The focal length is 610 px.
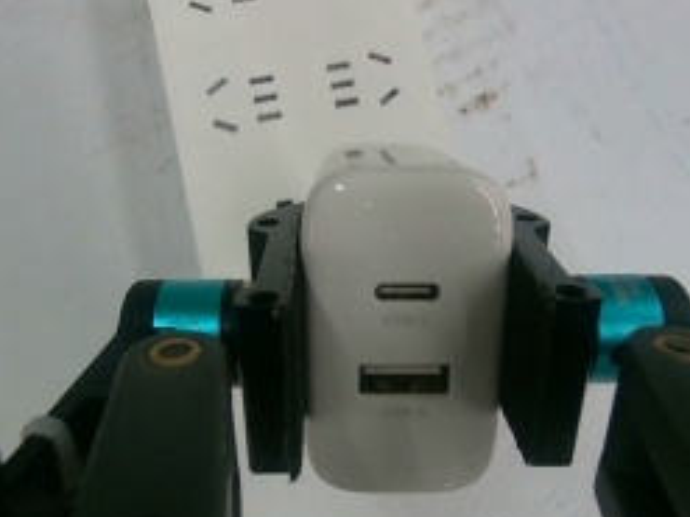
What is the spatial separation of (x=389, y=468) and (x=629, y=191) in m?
0.175

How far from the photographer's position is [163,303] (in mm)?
91

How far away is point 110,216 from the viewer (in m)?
0.214

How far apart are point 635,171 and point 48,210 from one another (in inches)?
8.57

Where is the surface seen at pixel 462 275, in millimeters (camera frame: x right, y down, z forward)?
(19, 3, 98)

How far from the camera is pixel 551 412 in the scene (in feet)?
0.287

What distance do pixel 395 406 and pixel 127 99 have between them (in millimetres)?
171

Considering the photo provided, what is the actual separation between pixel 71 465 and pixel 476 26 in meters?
0.223

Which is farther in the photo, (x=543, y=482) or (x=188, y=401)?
(x=543, y=482)

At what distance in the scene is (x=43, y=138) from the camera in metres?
0.218

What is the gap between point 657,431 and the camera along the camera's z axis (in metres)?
0.065

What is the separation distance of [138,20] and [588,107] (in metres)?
0.175

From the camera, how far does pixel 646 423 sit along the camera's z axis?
6.8cm

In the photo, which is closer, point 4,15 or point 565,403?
point 565,403

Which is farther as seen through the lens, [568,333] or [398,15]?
[398,15]

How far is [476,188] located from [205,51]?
134 mm

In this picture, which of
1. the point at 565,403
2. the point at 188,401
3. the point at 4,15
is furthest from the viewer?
the point at 4,15

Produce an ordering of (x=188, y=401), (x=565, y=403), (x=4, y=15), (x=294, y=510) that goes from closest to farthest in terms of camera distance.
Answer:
(x=188, y=401)
(x=565, y=403)
(x=294, y=510)
(x=4, y=15)

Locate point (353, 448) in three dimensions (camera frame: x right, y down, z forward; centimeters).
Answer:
(0.1, 3.3, 10.5)

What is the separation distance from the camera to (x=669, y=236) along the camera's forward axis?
232 millimetres

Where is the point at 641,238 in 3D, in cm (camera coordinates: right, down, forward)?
(11.2, -0.7, 23.0)

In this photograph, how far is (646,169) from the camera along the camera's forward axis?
23.6 centimetres

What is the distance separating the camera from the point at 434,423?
0.103m
